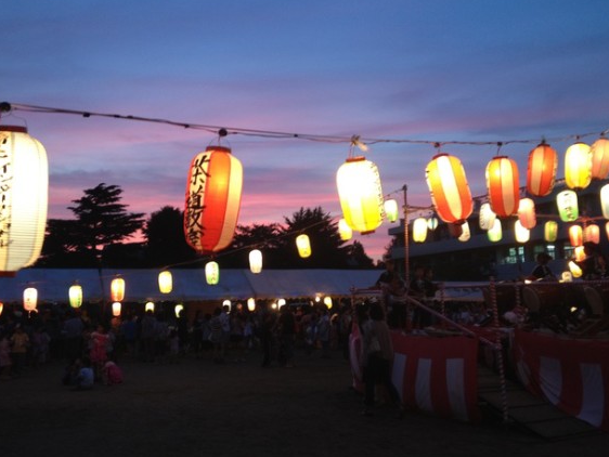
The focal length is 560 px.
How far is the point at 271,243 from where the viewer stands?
4686 cm

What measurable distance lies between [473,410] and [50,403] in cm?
790

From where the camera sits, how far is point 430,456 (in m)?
6.52

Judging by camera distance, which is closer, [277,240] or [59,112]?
[59,112]

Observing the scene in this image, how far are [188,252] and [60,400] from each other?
34768mm

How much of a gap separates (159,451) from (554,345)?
5.65 m

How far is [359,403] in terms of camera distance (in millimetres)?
10076

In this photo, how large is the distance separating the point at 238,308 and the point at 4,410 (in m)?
17.3

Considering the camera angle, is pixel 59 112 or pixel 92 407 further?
pixel 92 407

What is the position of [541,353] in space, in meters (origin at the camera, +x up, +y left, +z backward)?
(-1.87, -3.54, -8.46)

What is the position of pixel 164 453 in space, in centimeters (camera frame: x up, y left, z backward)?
(-273, 170, -683)

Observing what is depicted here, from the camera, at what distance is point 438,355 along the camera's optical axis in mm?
8473

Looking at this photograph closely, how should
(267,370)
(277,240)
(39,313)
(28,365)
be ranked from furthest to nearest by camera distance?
(277,240) → (39,313) → (28,365) → (267,370)

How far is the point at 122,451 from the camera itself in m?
6.95

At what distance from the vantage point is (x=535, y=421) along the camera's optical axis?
763 centimetres

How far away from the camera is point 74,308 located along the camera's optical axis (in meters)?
23.1

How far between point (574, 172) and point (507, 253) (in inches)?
1493

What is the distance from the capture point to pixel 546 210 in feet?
142

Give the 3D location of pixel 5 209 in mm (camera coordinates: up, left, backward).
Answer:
(238, 3760, -7095)

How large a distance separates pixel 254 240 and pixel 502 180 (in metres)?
37.1

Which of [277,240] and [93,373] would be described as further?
[277,240]

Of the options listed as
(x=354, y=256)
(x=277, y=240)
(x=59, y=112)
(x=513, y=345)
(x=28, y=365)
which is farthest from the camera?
(x=354, y=256)

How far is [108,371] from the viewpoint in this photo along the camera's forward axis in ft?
44.7
